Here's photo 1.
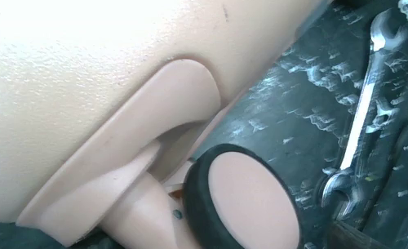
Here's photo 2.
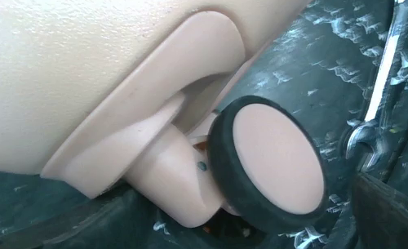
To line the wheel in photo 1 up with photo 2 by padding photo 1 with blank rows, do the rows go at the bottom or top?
Bottom
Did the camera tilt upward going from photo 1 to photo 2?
No
